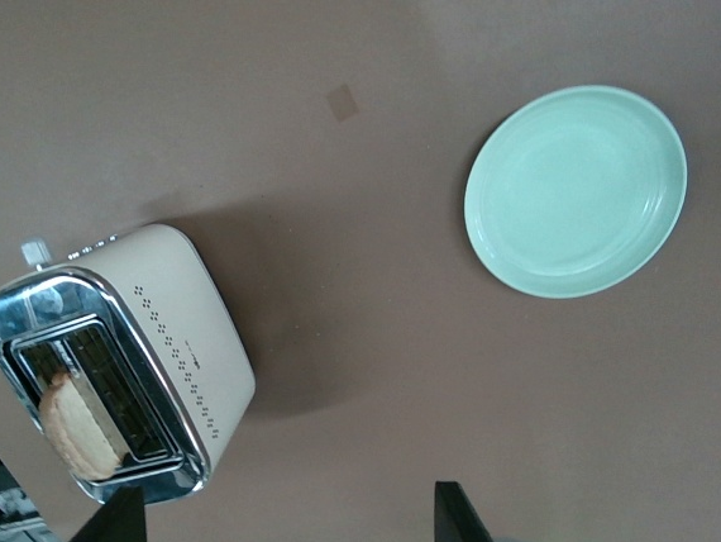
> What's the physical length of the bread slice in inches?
3.9in
